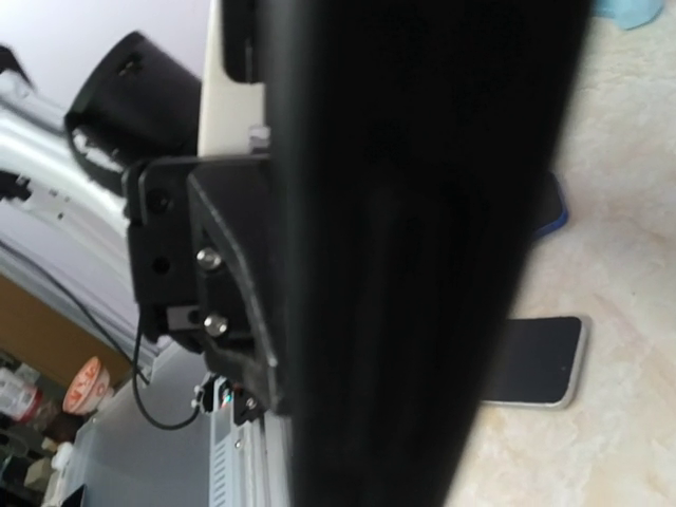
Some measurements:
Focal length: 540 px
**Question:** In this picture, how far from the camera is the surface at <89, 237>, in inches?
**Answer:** Approximately 18.9 in

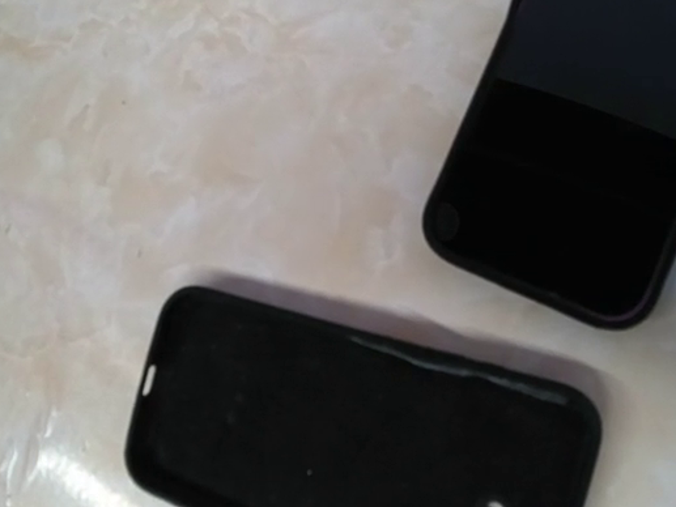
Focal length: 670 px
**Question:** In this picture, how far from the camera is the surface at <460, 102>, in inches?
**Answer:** Approximately 8.7 in

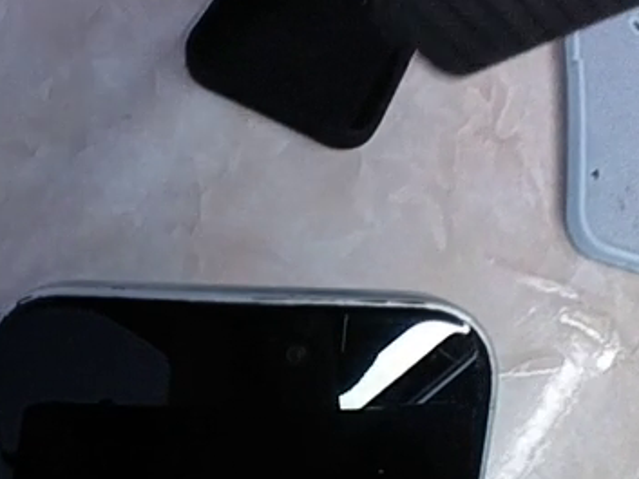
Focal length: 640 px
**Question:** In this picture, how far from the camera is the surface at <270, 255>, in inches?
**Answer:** Approximately 8.3 in

